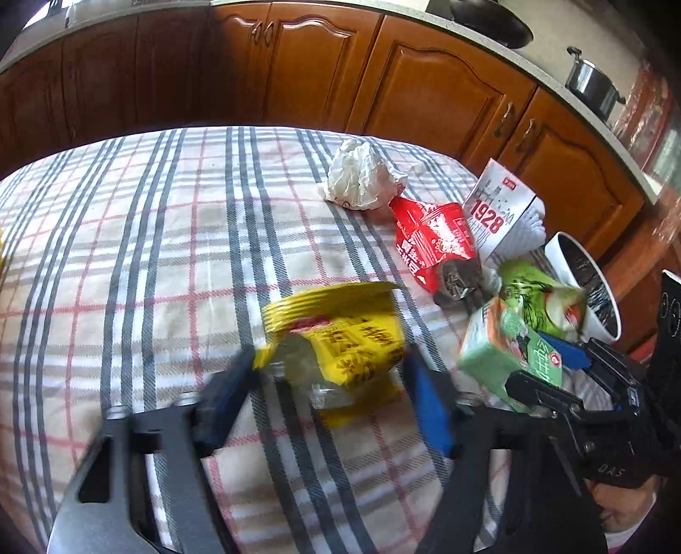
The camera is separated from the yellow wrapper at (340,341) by 9cm.
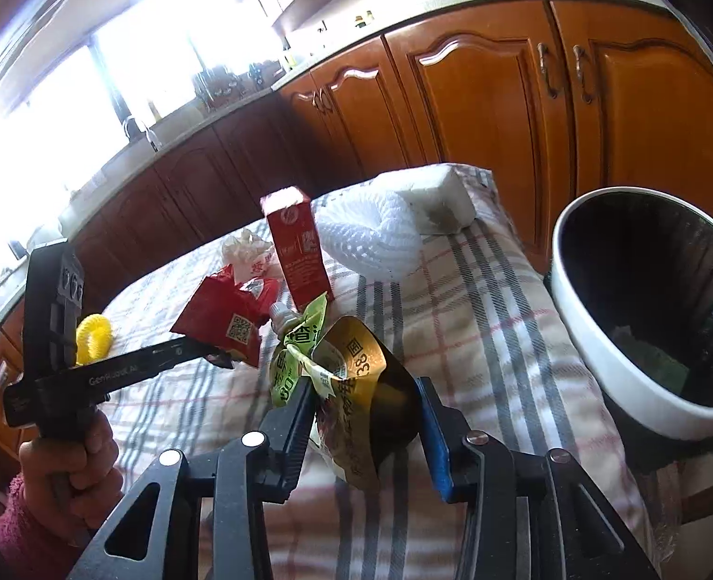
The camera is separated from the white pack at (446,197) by 19cm.
